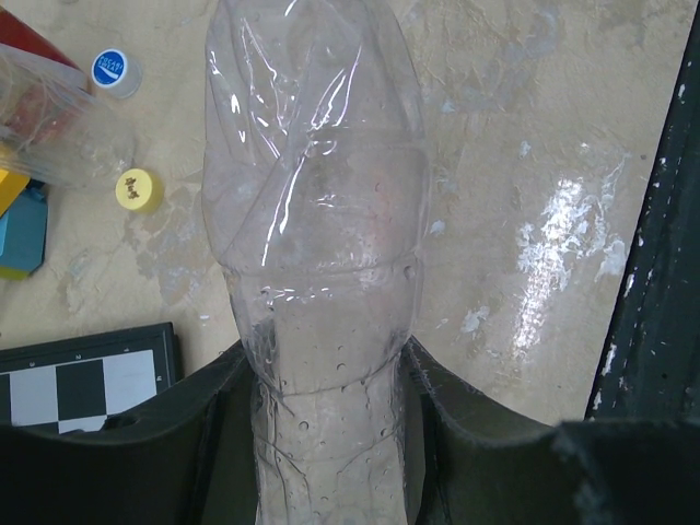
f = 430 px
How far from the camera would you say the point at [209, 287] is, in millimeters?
roughly 283 millimeters
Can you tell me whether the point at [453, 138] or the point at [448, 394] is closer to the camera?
the point at [448, 394]
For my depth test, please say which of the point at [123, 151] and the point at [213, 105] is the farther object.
the point at [123, 151]
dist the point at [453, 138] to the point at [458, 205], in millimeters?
roughly 42 millimeters
